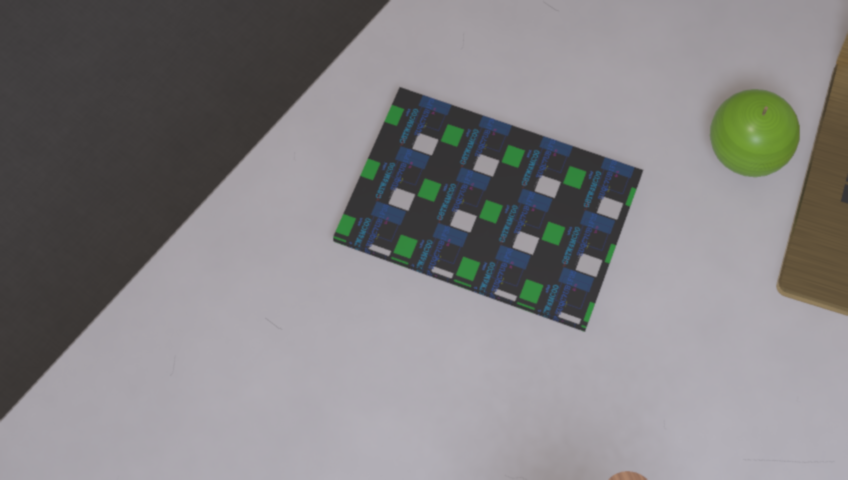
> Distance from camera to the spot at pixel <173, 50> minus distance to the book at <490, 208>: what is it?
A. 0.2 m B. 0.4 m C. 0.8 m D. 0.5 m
C
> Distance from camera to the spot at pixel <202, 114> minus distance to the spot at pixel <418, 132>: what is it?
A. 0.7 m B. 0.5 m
A
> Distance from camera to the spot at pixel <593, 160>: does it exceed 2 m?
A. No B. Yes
A
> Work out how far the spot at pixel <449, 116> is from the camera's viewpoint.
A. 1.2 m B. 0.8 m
A
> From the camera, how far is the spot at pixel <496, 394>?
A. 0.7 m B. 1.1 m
B
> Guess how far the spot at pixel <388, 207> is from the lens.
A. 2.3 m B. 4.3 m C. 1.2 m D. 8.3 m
C
